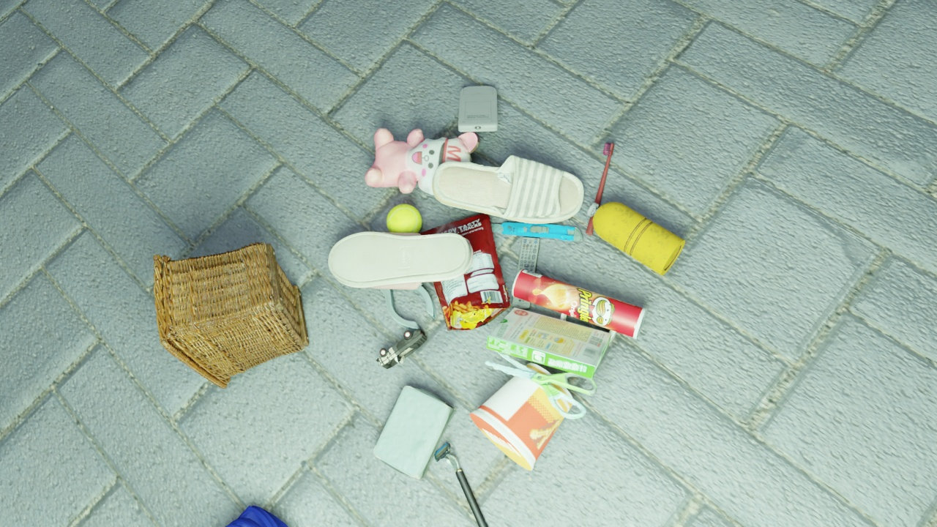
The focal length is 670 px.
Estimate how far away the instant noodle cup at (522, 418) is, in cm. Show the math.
Edge pixels: (474, 410), (533, 469)
Physical size across the view ≈ 12.9 cm
Size in the image = sqrt((533 - 474)^2 + (469 - 410)^2) = 83 px
Distance from the camera = focal length * physical size / size in the image = 670 * 12.9 / 83 = 104.1 cm
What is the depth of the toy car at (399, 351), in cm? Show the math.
Edge pixels: (379, 364), (424, 331)
Physical size across the view ≈ 9.5 cm
Size in the image = sqrt((424 - 379)^2 + (364 - 331)^2) = 56 px
Distance from the camera = focal length * physical size / size in the image = 670 * 9.5 / 56 = 113.7 cm
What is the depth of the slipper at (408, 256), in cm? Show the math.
Edge pixels: (327, 258), (470, 262)
Physical size across the view ≈ 25.3 cm
Size in the image = sqrt((470 - 327)^2 + (262 - 258)^2) = 143 px
Distance from the camera = focal length * physical size / size in the image = 670 * 25.3 / 143 = 118.5 cm
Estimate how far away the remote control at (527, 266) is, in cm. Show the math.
Edge pixels: (531, 237), (521, 308)
Physical size across the view ≈ 12.6 cm
Size in the image = sqrt((531 - 521)^2 + (308 - 237)^2) = 72 px
Distance from the camera = focal length * physical size / size in the image = 670 * 12.6 / 72 = 117.2 cm
